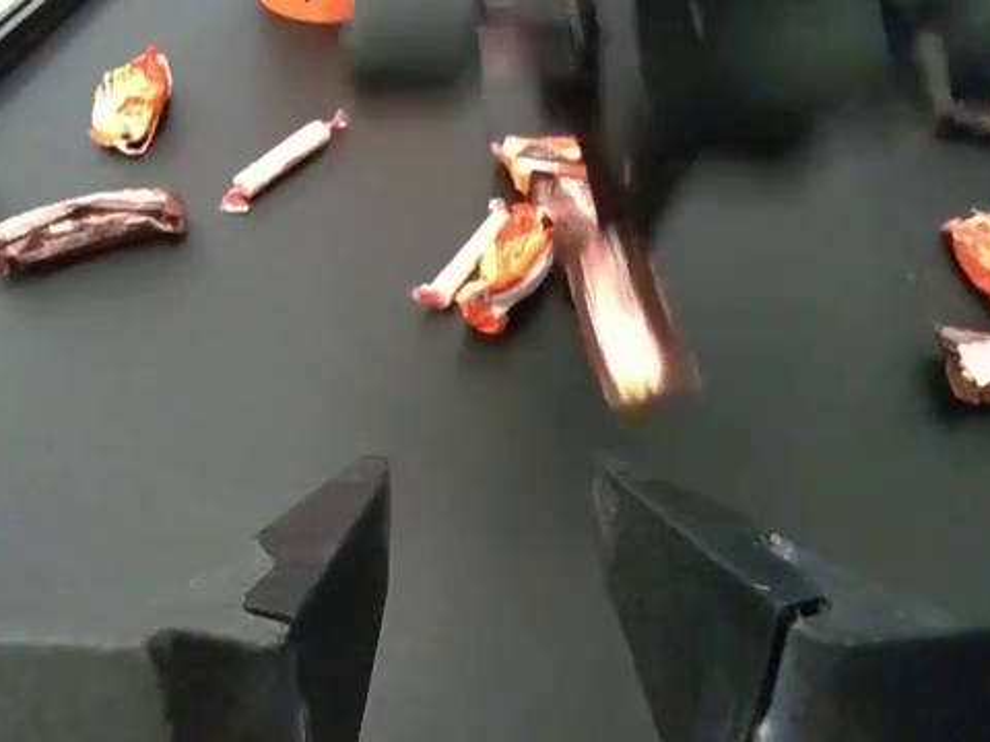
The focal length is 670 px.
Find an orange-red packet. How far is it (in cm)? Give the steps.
Pixel: (135, 91)
Opposite edges: (100, 85), (163, 110)
Size in the image = √((163 - 100)² + (110 - 85)²) = 68 px
Real size ≈ 3.7 cm
Distance = focal length × real size / size in the image = 670 × 3.7 / 68 = 36.5 cm
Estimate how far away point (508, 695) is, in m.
0.226
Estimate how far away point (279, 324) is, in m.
0.314
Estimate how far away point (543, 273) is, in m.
0.309
